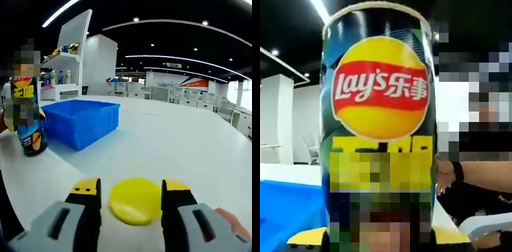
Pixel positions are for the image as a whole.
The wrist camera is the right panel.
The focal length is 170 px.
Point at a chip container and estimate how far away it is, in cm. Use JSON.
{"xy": [379, 154], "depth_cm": 7.0}
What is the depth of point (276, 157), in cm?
335.3
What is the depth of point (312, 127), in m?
4.62
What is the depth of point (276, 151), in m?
3.36
